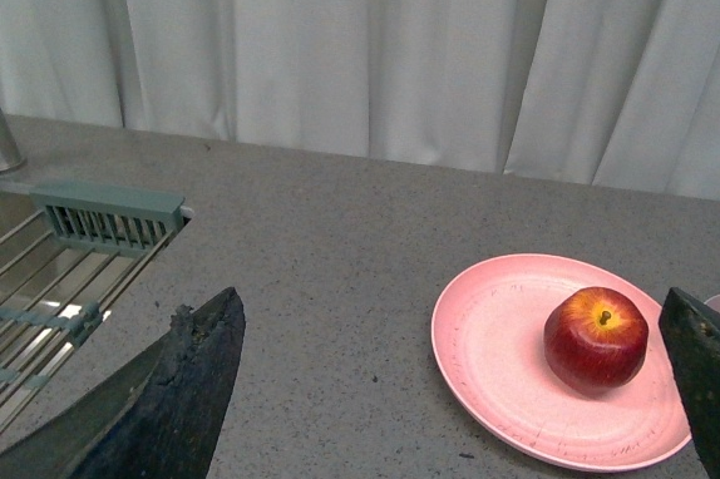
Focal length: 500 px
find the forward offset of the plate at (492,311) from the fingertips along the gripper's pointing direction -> Estimated 29.4cm.
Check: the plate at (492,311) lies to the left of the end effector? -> no
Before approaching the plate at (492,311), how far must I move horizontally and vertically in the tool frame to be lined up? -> Move 7.9cm right and 25.9cm down.
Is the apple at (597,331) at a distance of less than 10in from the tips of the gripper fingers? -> no
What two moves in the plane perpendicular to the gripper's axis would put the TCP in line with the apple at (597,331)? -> The gripper should go 14.0cm right and 20.1cm down.
